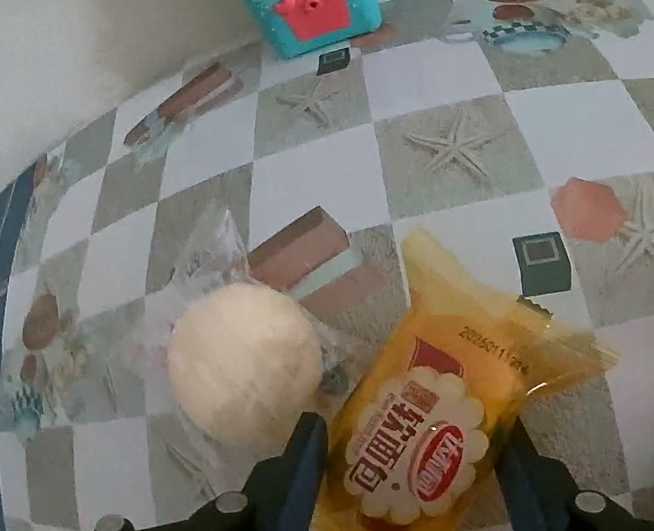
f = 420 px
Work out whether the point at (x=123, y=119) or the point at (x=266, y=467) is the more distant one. point at (x=123, y=119)
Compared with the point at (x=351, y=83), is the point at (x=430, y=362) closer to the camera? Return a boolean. true
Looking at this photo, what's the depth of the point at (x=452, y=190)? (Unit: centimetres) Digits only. 16.9
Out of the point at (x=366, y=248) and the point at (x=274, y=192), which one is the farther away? point at (x=274, y=192)
